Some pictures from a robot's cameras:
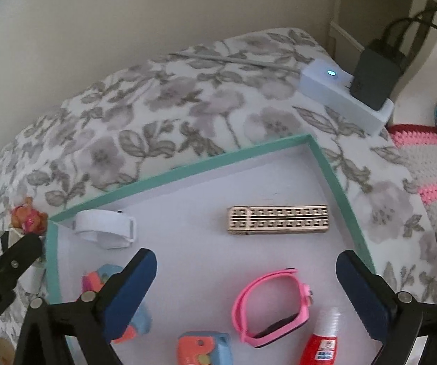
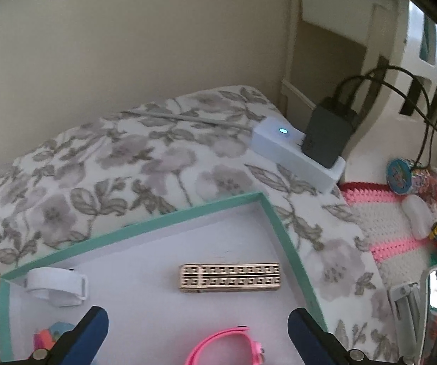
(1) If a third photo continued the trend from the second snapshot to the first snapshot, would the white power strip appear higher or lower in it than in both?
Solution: higher
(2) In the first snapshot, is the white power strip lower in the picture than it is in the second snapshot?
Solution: no
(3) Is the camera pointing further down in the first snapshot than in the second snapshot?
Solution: yes
